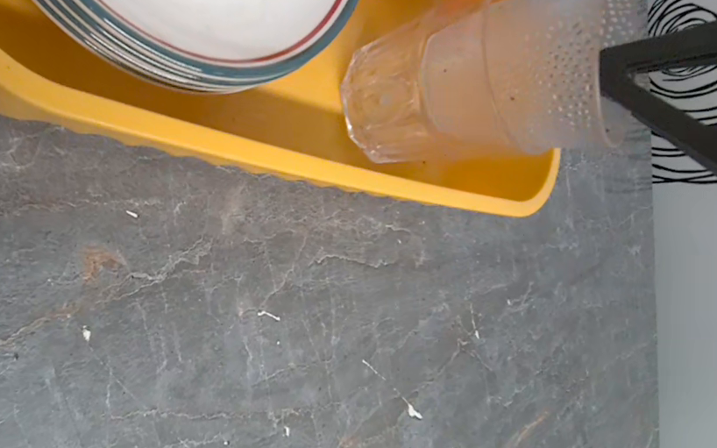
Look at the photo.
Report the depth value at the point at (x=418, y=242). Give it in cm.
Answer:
40.3 cm
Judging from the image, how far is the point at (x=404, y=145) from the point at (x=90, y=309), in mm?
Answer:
189 mm
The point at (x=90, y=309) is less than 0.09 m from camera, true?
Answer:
No
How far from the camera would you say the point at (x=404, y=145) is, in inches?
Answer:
13.4 in
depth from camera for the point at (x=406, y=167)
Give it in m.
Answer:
0.385 m
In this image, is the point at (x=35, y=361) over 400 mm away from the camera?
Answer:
No
